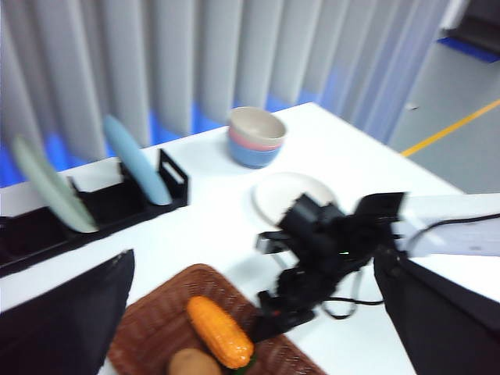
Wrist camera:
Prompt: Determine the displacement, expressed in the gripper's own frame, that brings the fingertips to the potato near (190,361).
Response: left 3.3 inches, down 11.8 inches, forward 9.4 inches

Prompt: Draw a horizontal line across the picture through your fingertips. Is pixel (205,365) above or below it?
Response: below

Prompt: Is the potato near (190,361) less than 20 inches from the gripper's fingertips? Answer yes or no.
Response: yes

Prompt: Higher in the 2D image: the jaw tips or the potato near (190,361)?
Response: the jaw tips

